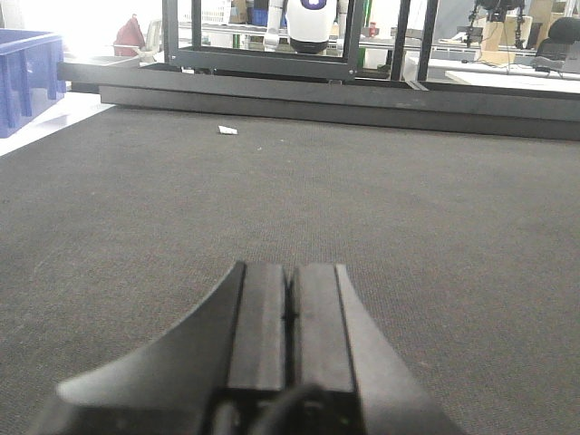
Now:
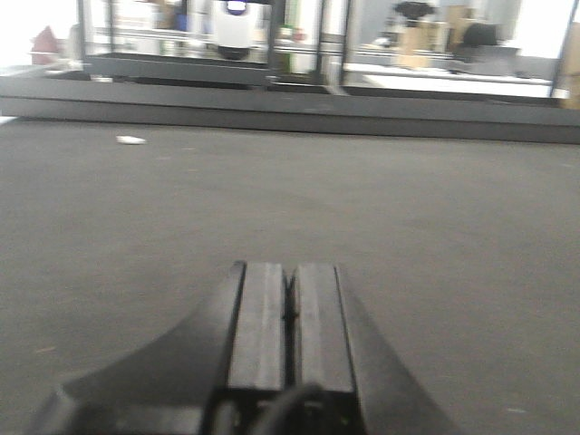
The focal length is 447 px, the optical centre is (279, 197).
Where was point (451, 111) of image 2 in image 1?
[558, 110]
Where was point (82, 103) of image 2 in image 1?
[179, 94]
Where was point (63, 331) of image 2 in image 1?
hidden
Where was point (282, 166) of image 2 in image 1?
[378, 161]
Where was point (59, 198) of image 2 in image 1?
[170, 182]
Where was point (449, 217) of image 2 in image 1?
[570, 222]
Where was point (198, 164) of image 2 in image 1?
[294, 156]
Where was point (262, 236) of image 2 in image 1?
[371, 231]
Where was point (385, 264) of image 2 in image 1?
[509, 268]
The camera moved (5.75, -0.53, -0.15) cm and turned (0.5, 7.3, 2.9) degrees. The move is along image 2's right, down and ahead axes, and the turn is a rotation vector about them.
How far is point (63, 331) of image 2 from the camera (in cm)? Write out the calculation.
Match in image 1: hidden, so can't triangulate
Estimated depth ≈ 32.4 cm
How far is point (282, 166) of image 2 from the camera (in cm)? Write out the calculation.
Match in image 1: (378, 161)
Lens distortion: small
With the camera's turn undone = (378, 161) rotated by (-0.5, -7.3, -2.9) degrees = (318, 162)
Parallax in x = 318 − 282 = 36 px
Pixels from centre = 318 − 279 = 39 px
Depth = (focal length × move right − pixels from centre × move ahead) ÷ parallax = (447 × 5.75 − 39 × (-0.15)) ÷ 36 = (2570.25 − (-5.85)) ÷ 36 = 2576.1 ÷ 36 = 71.6 cm
